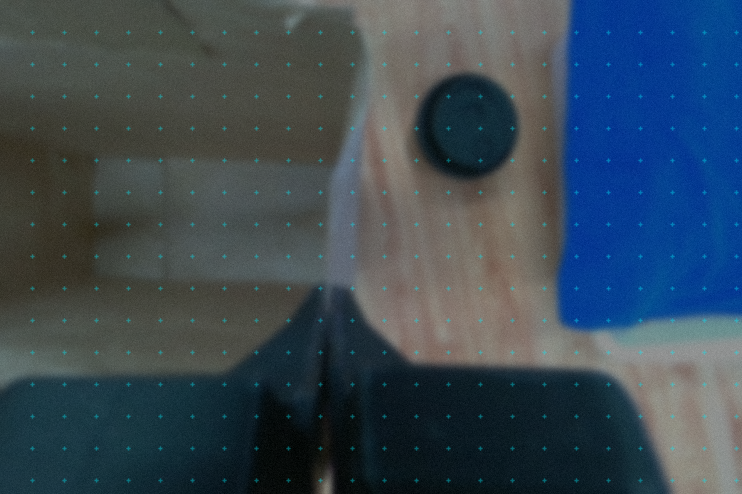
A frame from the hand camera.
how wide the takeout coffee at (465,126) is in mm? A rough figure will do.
85 millimetres

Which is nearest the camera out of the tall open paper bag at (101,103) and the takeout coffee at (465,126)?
the tall open paper bag

